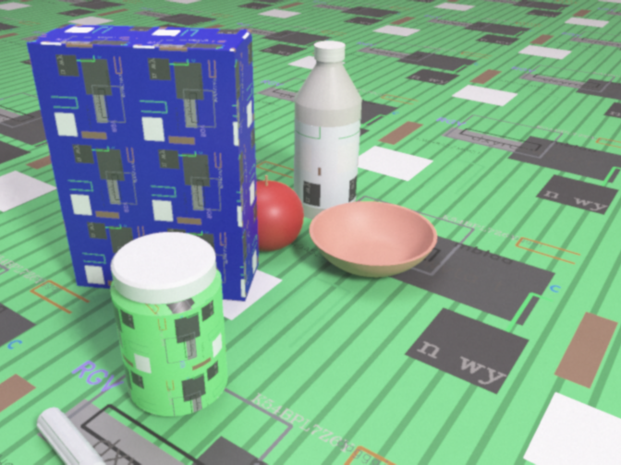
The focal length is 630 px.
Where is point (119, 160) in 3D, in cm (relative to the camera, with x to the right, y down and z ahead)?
(-15.2, -5.7, 49.6)

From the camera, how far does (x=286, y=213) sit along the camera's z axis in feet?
1.93

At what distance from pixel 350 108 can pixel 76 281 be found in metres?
0.31

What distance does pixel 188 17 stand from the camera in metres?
1.55

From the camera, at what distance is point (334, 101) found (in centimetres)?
61.7

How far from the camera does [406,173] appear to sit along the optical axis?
30.88 inches

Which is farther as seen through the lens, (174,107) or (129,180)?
(129,180)

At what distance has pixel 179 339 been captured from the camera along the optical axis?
398 mm

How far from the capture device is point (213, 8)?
165.1 centimetres

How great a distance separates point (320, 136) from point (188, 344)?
0.30 metres

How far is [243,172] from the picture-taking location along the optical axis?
50.2 cm

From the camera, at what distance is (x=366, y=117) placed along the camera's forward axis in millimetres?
954

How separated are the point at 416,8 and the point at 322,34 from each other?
0.38 metres

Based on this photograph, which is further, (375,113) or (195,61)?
(375,113)

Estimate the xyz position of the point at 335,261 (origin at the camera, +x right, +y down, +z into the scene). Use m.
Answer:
(0.022, 0.026, 0.564)

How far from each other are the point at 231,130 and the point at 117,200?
4.72 inches

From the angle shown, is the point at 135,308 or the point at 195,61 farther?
the point at 195,61

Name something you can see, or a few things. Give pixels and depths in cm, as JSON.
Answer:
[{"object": "jar", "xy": [170, 322], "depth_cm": 38.9}, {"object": "bowl", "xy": [372, 237], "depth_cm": 64.0}, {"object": "bottle", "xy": [326, 133], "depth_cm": 62.8}, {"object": "box", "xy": [151, 141], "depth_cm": 48.4}]
